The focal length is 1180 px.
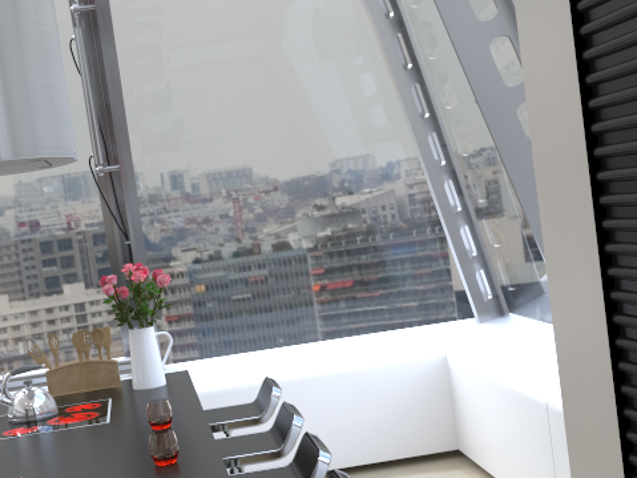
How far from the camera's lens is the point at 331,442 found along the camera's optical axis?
6.82m

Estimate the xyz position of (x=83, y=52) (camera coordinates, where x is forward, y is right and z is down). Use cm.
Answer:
(625, -125, -99)

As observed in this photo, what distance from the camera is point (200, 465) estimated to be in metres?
3.68

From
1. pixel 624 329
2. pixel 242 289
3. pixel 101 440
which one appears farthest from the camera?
pixel 242 289

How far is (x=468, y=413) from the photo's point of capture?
656cm

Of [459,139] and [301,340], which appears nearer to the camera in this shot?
[459,139]

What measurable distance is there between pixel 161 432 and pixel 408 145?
360cm

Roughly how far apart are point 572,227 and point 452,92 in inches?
192

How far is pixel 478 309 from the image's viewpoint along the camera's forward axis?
23.7ft

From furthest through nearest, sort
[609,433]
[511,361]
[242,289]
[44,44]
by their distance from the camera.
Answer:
[242,289], [511,361], [44,44], [609,433]

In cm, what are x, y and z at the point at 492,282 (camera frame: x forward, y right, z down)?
(737, 107, 27)

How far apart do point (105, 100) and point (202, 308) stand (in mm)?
1387

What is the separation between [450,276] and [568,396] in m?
5.58

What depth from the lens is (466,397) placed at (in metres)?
6.57

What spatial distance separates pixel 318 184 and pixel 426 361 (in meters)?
1.22

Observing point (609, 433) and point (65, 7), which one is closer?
point (609, 433)

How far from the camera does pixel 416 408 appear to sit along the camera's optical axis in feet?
22.6

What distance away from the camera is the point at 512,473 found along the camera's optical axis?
5.83m

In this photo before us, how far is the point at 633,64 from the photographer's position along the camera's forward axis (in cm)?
139

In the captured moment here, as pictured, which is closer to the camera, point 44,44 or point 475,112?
point 44,44

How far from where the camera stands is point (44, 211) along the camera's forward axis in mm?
6753

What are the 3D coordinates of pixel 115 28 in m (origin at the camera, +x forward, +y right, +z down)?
(6.53, -1.13, -1.16)

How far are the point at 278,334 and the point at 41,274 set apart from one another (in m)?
1.49
